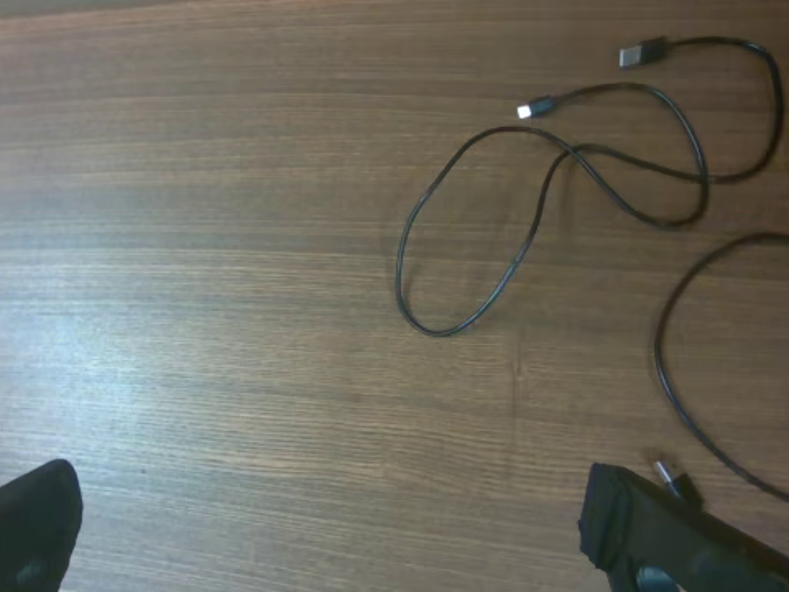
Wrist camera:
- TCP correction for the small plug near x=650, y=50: Right: 219 millimetres and up: 74 millimetres.
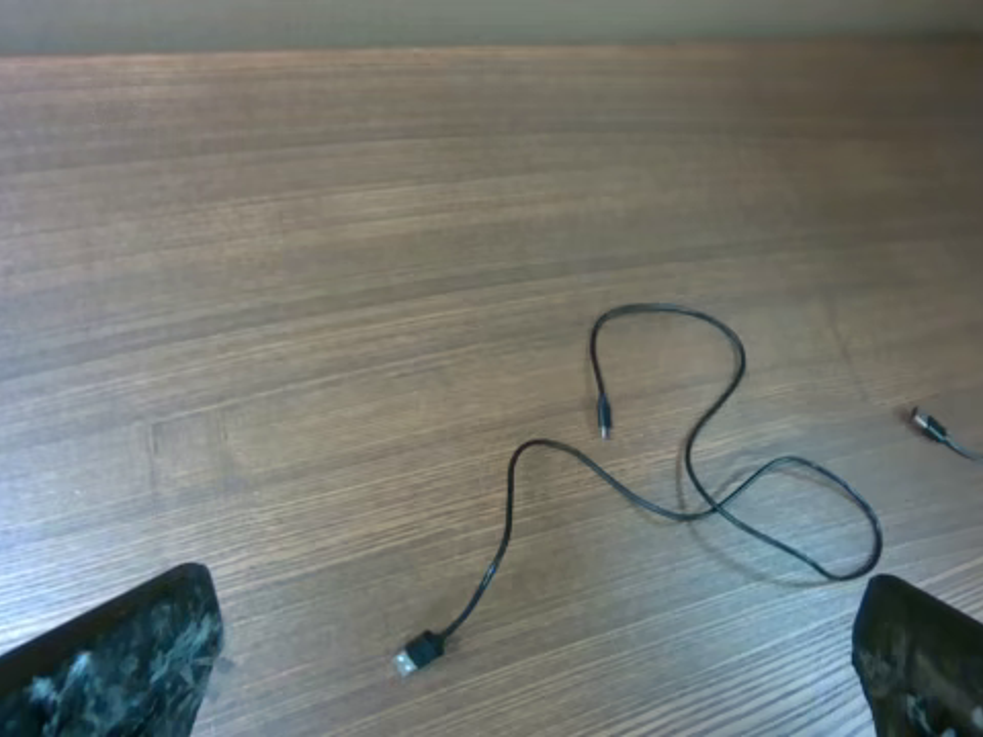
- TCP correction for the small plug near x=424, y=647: Left: 64 millimetres and down: 214 millimetres.
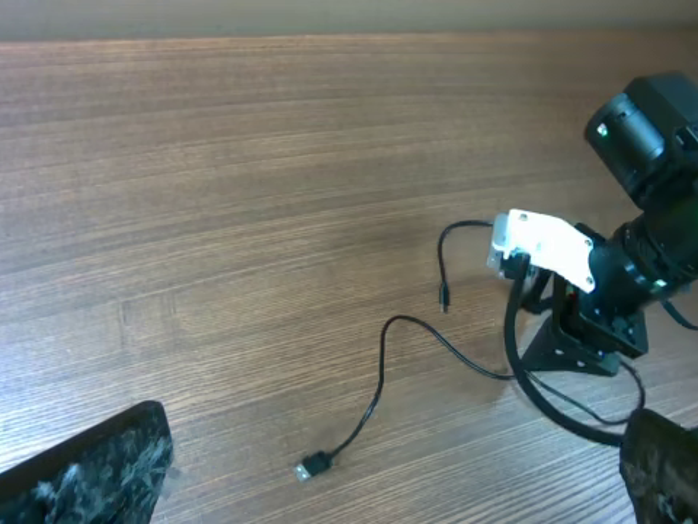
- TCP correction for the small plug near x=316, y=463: Left: 64 millimetres and down: 216 millimetres.
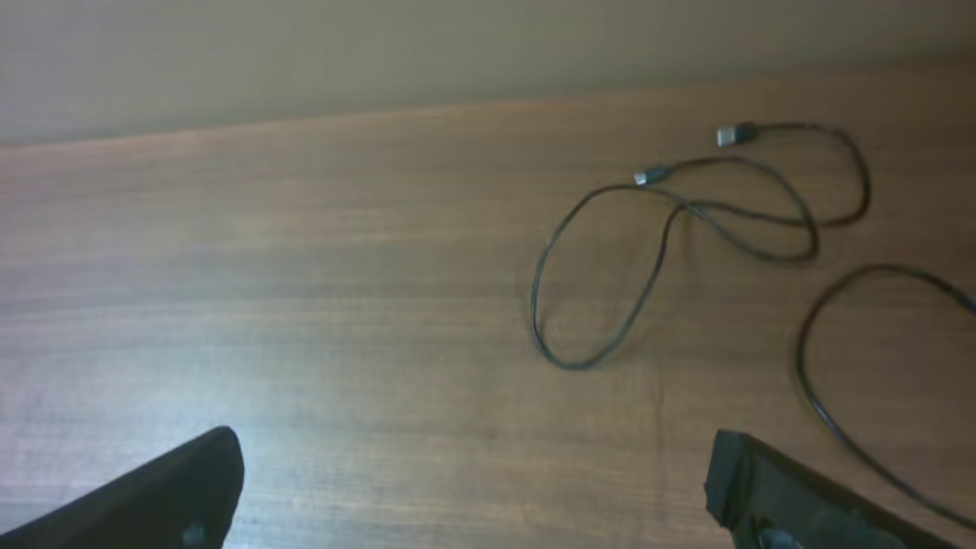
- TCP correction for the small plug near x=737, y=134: Right: 211 millimetres and up: 6 millimetres.
